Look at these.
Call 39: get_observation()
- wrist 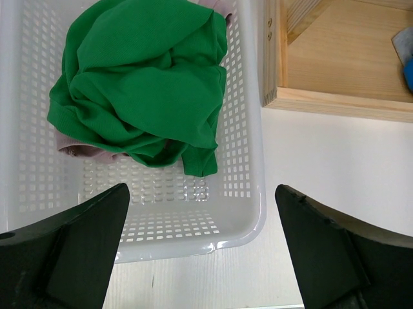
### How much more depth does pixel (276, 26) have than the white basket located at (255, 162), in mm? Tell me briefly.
About 88 millimeters.

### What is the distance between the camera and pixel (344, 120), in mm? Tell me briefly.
That's 429 millimeters.

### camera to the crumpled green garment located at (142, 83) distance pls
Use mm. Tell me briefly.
I'd say 262 millimeters.

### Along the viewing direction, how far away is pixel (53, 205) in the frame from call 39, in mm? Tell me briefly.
Approximately 297 millimeters.

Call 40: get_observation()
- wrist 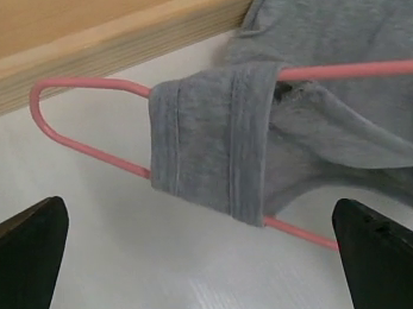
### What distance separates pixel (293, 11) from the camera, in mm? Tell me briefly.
About 403 millimeters.

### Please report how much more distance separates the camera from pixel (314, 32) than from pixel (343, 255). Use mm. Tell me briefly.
by 260 millimeters

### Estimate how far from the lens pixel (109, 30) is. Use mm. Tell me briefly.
It's about 349 millimeters away.

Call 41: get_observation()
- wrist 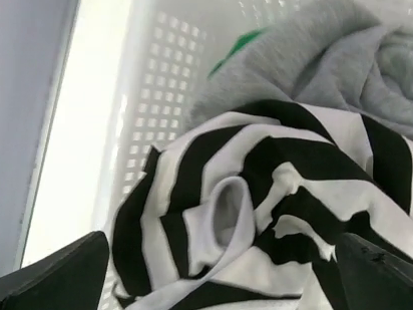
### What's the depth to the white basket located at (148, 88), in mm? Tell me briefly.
The camera is 284 millimeters from the white basket located at (148, 88).

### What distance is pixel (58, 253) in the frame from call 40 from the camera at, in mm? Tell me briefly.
Its depth is about 146 millimeters.

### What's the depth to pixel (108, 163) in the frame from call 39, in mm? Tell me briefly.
It's roughly 345 millimeters from the lens.

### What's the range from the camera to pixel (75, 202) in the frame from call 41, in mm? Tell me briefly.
Roughly 424 millimeters.

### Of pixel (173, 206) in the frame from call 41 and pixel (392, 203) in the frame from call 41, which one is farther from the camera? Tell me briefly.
Pixel (173, 206) in the frame from call 41 is further away.

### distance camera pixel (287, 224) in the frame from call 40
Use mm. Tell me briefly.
Maybe 361 millimeters.

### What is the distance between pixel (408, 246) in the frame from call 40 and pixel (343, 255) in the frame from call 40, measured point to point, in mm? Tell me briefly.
My estimate is 47 millimeters.

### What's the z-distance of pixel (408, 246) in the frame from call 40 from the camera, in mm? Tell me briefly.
104 millimeters or so.

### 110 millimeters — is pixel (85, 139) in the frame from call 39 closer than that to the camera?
nope

